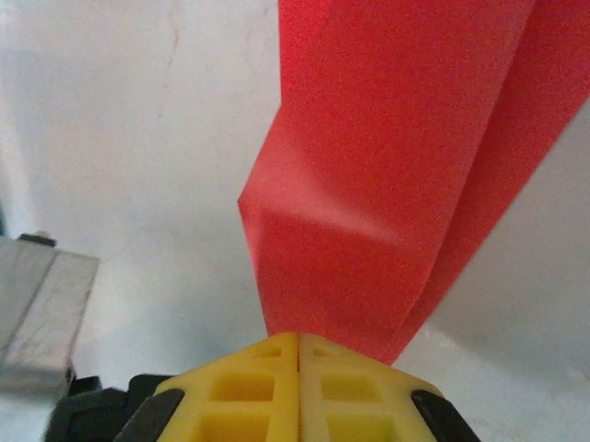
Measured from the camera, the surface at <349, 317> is 11 cm away.
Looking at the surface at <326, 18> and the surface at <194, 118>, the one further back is the surface at <194, 118>.
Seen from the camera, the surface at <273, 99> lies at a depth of 11 cm.
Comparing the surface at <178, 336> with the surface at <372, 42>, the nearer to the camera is the surface at <372, 42>.
